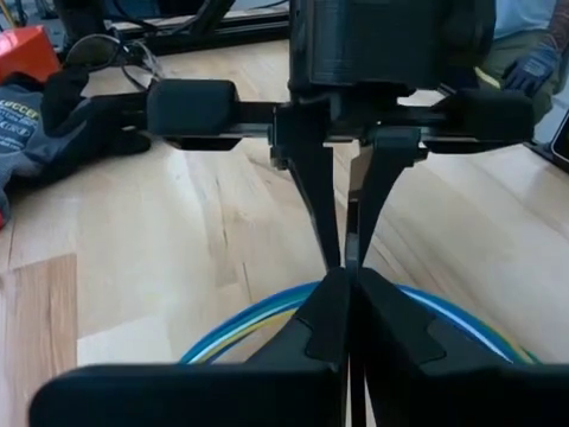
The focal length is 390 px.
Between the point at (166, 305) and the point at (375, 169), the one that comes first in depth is the point at (375, 169).
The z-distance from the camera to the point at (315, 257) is 259 mm.
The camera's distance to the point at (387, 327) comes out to 70 mm.
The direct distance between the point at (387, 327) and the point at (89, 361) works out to 196 mm.
